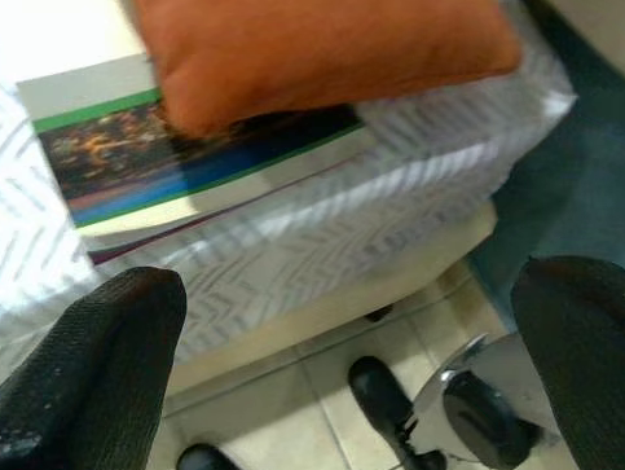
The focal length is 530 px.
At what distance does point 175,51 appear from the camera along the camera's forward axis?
0.863 feet

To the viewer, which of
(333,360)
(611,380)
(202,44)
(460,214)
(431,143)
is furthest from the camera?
(333,360)

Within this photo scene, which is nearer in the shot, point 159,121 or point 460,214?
point 159,121

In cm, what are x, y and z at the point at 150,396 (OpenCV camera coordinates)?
(-2.7, 2.7, 8.6)

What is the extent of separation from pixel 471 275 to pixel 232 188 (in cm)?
55.2

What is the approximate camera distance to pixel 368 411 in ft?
2.375

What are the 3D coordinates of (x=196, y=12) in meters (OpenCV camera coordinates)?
(-0.059, -0.112, 0.263)

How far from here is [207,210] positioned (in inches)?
12.82

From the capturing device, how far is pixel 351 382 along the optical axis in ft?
2.450

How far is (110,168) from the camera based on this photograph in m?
0.324

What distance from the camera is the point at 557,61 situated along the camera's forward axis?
0.451 meters

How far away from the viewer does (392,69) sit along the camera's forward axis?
301 mm

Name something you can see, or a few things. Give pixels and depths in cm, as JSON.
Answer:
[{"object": "book", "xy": [158, 150], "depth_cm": 33.5}]

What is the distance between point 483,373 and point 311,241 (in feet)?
0.598

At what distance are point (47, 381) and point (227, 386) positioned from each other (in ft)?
2.280

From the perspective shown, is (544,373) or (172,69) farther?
(172,69)

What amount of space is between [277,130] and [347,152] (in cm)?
5.0

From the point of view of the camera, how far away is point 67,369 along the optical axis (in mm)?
63
